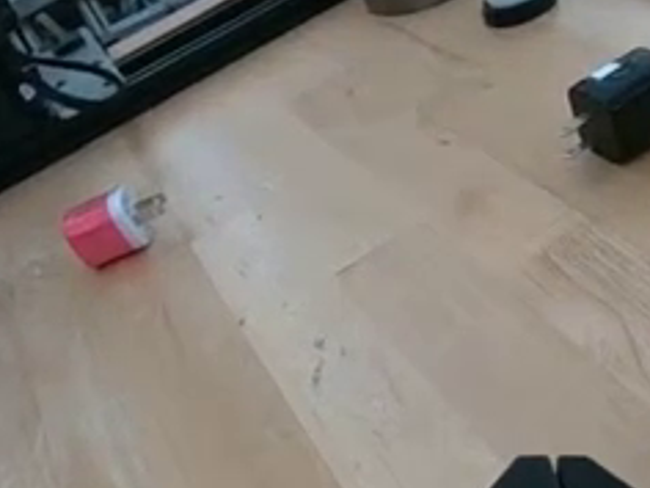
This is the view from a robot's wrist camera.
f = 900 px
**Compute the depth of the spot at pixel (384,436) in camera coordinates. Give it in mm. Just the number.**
305

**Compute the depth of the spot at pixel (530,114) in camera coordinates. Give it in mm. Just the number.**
437

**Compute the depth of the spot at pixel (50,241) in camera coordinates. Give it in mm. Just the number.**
555

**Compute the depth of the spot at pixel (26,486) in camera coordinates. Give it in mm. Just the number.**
370

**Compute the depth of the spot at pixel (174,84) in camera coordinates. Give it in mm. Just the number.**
665

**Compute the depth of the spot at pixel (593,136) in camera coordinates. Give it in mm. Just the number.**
376

